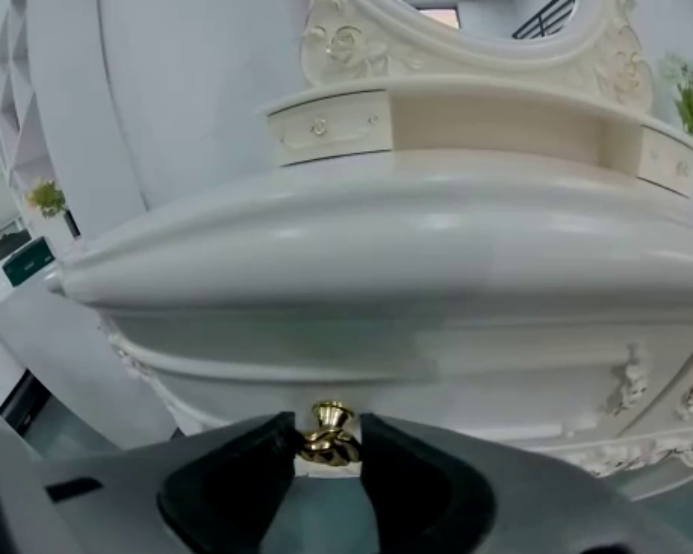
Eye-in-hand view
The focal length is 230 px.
1. Using depth, how far is the small brass knob seen at (327, 430) from pixel (253, 127)? (in inches) Roughly is fine.
around 22 inches
2. Is pixel (253, 127) nearer than 10 inches to the camera or not? Return a boolean.
false
3. How far away from the viewer does the small brass knob seen at (327, 430) sit? (in inches) Roughly is fine.
around 3 inches
4. What's the distance from my viewpoint to pixel (232, 156)? (in inches) Roughly is fine.
around 19 inches
